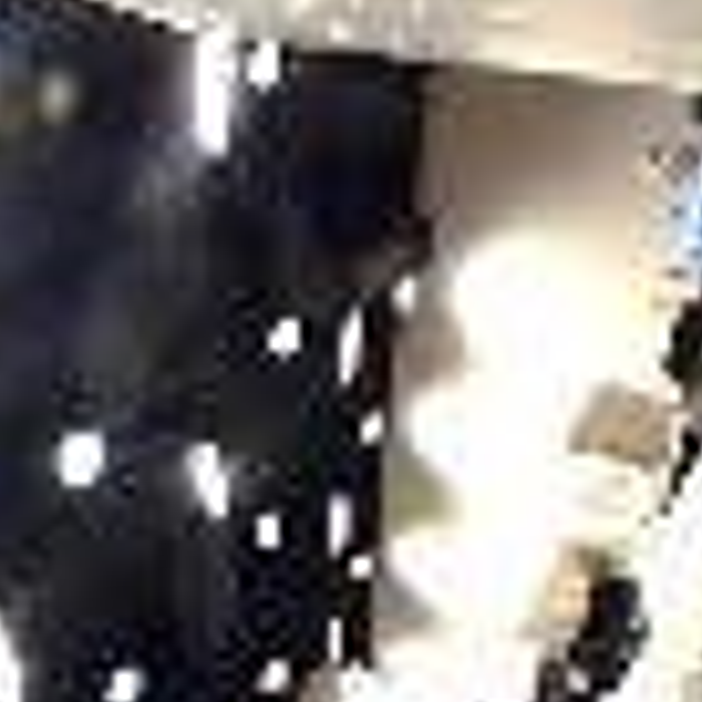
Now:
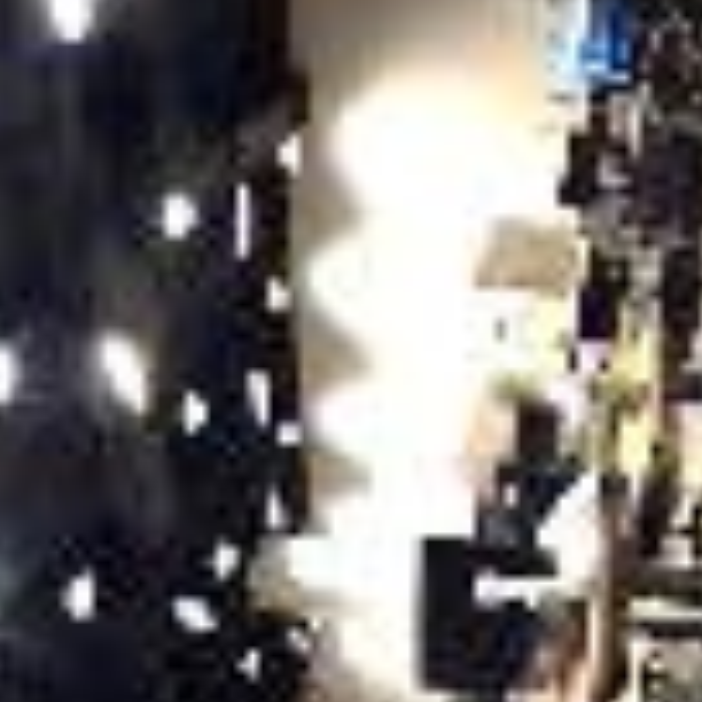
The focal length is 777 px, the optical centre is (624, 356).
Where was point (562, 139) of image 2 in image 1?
[674, 313]
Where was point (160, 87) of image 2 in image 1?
[285, 211]
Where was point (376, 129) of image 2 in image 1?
[492, 282]
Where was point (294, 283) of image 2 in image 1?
[389, 419]
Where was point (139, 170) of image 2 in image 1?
[253, 287]
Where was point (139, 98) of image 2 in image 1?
[264, 218]
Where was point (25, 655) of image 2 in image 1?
out of view
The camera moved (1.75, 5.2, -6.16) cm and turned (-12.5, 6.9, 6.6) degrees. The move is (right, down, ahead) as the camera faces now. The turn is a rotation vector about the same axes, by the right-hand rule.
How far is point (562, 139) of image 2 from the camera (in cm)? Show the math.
Same point in image 1: (674, 313)
Lens distortion: small
Without the rotation = (674, 313) rotated by (12.5, -6.9, -6.6) degrees = (565, 138)
Disparity in x = 565 − 562 = 3 px, too small to triangulate
Depth ≈ 585.1 cm
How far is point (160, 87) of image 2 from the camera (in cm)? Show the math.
Same point in image 1: (285, 211)
Lens distortion: too large to triangulate
Depth ≈ 433.6 cm
